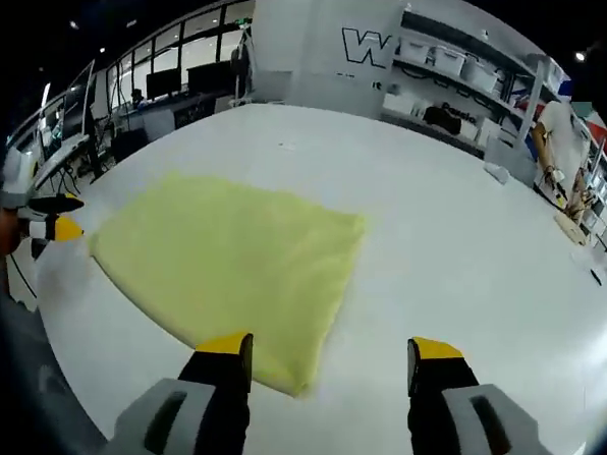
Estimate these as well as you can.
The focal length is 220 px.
The depth of pixel (376,305) is 184 mm.
Pixel (186,240) lies at roughly 228 mm from the camera.
In camera coordinates, pixel (380,381) has a depth of 129 mm.
Between pixel (395,279) and pixel (250,139), the greater distance from the camera belongs to pixel (250,139).
Measured from the camera, pixel (232,323) is 163 mm away.
The range from the camera to pixel (449,133) is 1493 mm.
The distance from pixel (449,133) to pixel (250,139) is 1863 mm.
